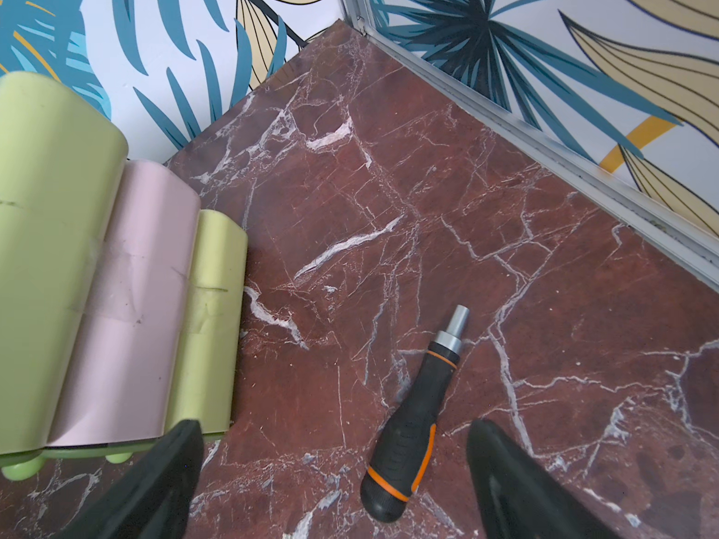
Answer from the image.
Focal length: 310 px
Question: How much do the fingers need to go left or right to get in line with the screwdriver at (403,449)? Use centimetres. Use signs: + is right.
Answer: 4.7

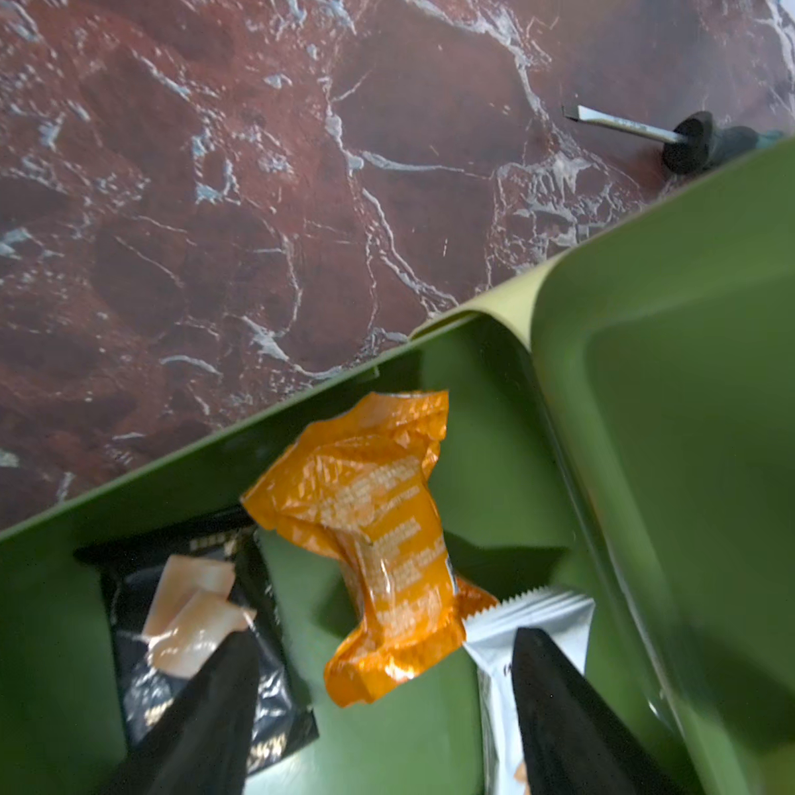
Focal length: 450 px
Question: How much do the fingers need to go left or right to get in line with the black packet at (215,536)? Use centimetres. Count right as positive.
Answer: -4.7

